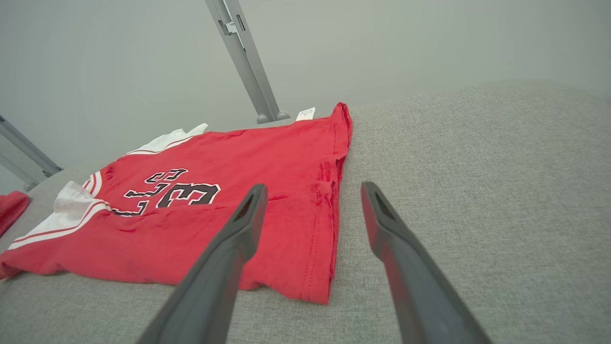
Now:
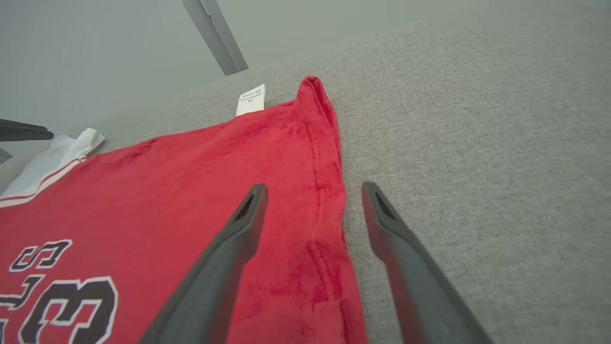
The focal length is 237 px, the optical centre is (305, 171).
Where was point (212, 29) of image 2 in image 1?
[251, 75]
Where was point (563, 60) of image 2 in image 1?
[554, 155]
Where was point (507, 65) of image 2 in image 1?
[505, 154]
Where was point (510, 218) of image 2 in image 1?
[491, 292]
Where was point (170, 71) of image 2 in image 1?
[209, 106]
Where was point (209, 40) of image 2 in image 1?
[247, 84]
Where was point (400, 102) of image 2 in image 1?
[412, 177]
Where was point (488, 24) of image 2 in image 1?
[493, 110]
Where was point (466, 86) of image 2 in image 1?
[468, 170]
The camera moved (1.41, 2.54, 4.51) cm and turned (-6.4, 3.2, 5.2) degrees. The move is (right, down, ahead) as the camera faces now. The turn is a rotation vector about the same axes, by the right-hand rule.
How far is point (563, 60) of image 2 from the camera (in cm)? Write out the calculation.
Match in image 1: (554, 155)
Lens distortion: too large to triangulate
Depth by eye ≈ 16.6 cm
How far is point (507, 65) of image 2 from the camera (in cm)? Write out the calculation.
Match in image 1: (505, 154)
Lens distortion: too large to triangulate
Depth by eye ≈ 17.8 cm
